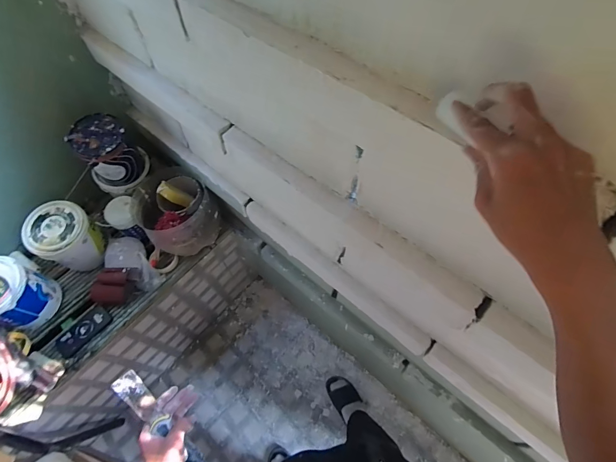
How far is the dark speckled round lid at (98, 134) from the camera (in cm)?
99.5
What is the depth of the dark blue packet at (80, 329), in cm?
108.6
